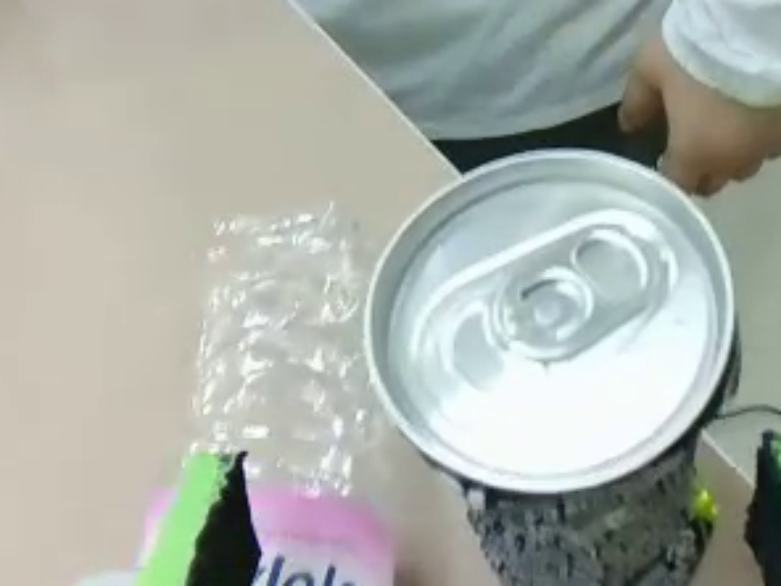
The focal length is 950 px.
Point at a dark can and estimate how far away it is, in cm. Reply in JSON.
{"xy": [550, 328], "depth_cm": 13.0}
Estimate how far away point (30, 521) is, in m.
0.231
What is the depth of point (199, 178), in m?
0.299
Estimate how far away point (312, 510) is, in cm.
17.8
